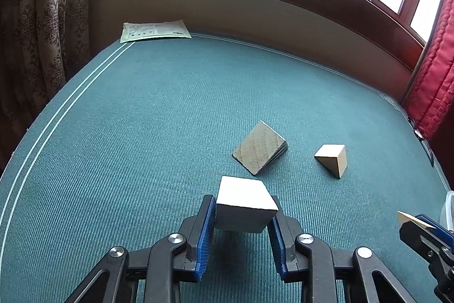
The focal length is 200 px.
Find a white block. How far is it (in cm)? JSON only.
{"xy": [245, 206], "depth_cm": 9.3}
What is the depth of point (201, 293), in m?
0.10
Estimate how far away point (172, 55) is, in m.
0.29
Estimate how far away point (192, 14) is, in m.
0.41
